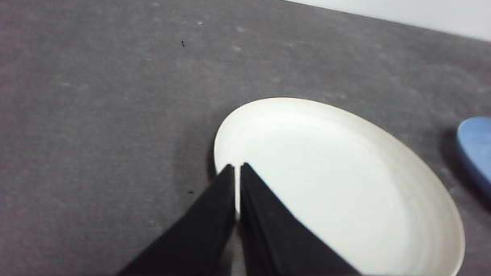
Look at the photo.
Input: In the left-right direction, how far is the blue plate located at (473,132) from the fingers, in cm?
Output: Something like 28 cm right.
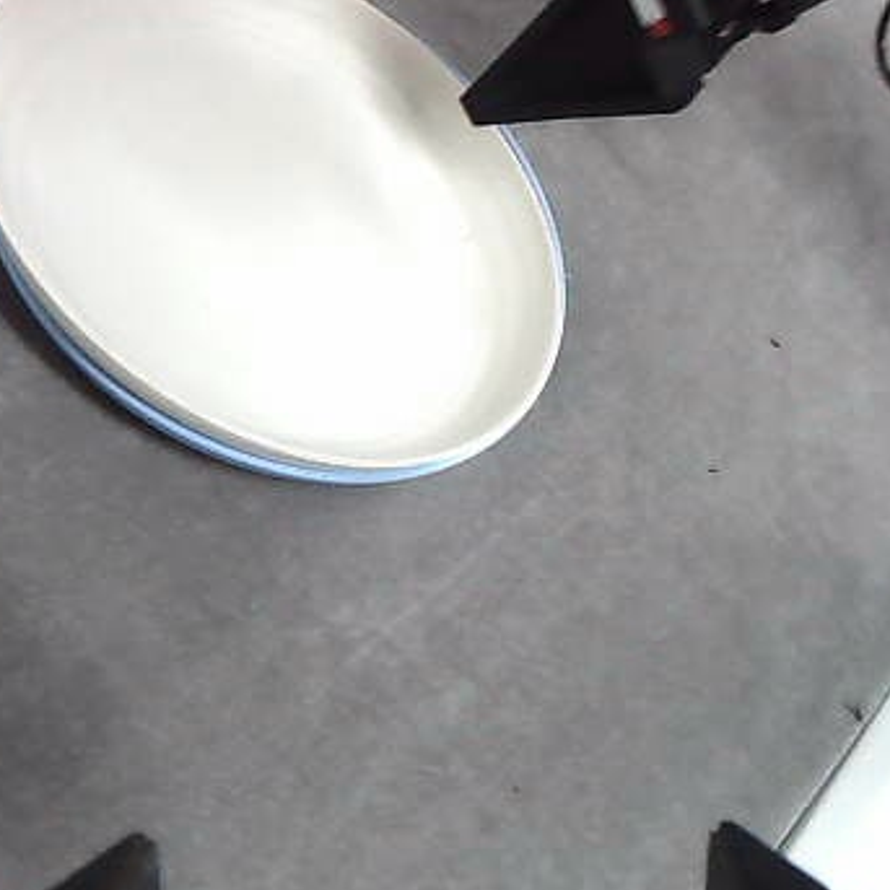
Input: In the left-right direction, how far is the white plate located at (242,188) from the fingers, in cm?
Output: Something like 7 cm left.
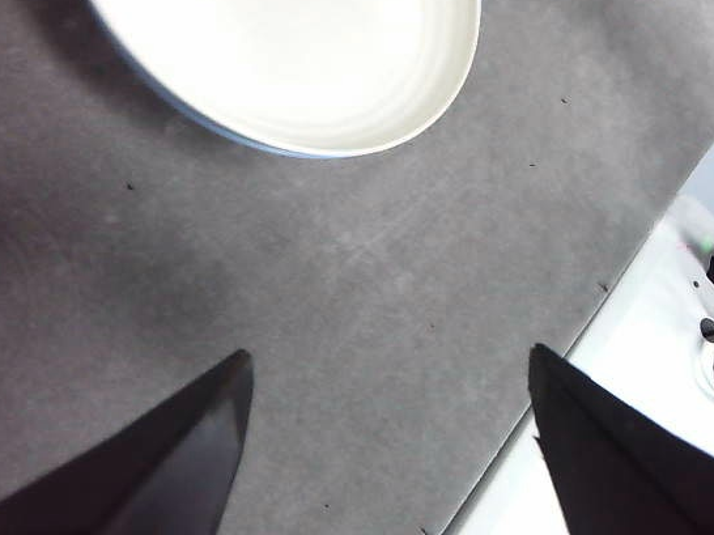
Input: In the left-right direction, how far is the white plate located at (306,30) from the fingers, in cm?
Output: Something like 5 cm left.
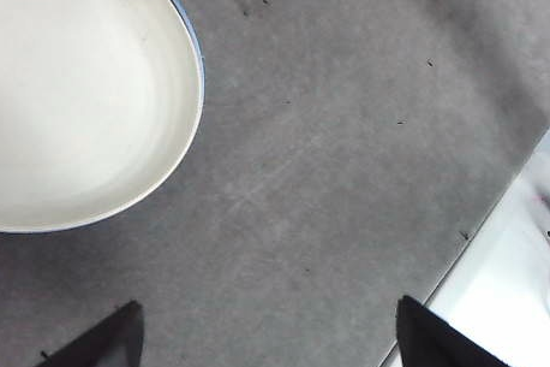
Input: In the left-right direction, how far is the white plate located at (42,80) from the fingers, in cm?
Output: Something like 13 cm left.
